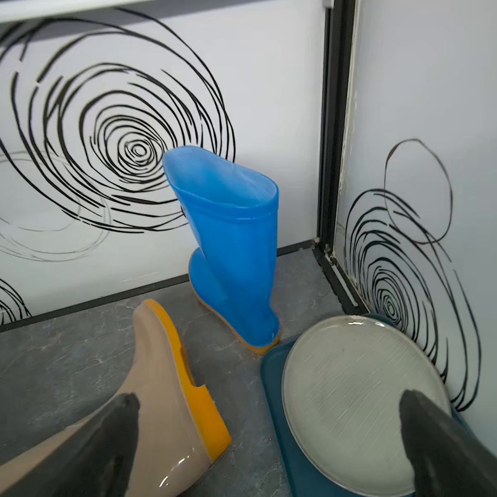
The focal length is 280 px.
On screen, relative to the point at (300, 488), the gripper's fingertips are higher.
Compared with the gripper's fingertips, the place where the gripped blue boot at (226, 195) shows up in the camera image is higher.
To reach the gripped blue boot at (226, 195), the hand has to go left.
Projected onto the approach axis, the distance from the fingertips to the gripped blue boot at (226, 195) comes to 7.4 in.
